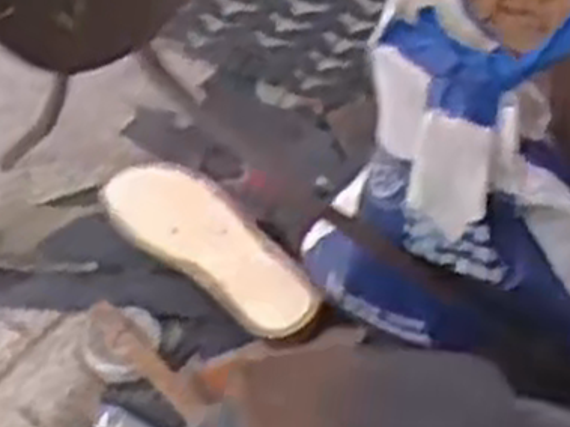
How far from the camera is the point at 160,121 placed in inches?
42.34

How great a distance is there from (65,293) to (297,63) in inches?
11.78

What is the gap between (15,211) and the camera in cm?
99.6

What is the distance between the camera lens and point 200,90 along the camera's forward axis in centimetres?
107.8

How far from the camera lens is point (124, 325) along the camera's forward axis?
0.92 metres

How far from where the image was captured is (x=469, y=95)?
28.57 inches

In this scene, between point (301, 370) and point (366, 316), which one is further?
point (366, 316)

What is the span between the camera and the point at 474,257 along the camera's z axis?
749 mm

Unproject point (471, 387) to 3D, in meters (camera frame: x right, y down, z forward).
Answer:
(0.065, 0.061, 0.421)

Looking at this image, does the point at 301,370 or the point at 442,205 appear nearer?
the point at 301,370

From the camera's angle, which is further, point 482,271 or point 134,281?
point 134,281

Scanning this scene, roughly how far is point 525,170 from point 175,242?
32.5 cm

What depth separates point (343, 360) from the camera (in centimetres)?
43.3

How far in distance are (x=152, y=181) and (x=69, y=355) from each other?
16.0cm

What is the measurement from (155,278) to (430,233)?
30.6 cm

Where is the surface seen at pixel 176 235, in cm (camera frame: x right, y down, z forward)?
(-8.7, 1.8, 97.1)

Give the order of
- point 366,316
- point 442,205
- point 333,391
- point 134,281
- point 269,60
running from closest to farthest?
point 333,391, point 442,205, point 366,316, point 134,281, point 269,60

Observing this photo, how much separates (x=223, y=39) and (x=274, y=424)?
729 millimetres

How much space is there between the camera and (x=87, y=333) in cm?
93.0

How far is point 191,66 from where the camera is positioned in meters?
1.08

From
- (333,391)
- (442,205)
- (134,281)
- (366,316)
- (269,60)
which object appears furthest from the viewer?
(269,60)

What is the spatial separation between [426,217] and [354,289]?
14.4 cm

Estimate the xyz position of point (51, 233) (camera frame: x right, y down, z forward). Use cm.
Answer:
(-19.2, 1.7, 99.6)
